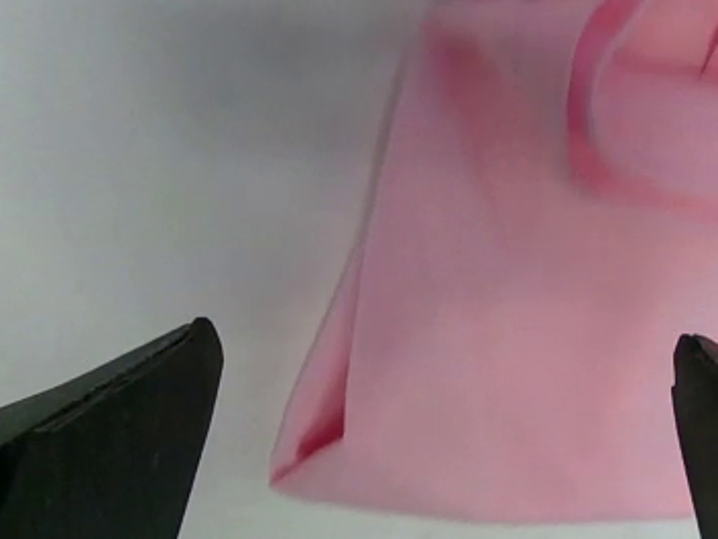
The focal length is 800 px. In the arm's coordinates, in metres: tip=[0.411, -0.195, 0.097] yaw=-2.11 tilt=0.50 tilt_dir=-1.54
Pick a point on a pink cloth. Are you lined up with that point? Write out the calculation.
Pink cloth: pixel (710, 86)
Going straight down, the gripper lands at: (326, 156)
Error right in the picture ~ 0.105 m
Error up in the picture ~ 0.010 m
Picture right, in the arm's axes = (cos(yaw), sin(yaw)) = (cos(-2.11), sin(-2.11)) = (-0.513, -0.858)
Picture up, in the arm's axes = (-sin(yaw), cos(yaw)) = (0.858, -0.513)
Move = error right * picture right + error up * picture up = 0.105 * (-0.513, -0.858) + 0.010 * (0.858, -0.513) = (-0.045, -0.095) m
Target = tip + move = (0.411, -0.195) + (-0.045, -0.095) = (0.366, -0.290) m
Distance to move = sqrt((-0.045)**2 + (-0.095)**2) = 0.105 m
Lined up (within 0.02 m)? 0.105 >= 0.02, so no
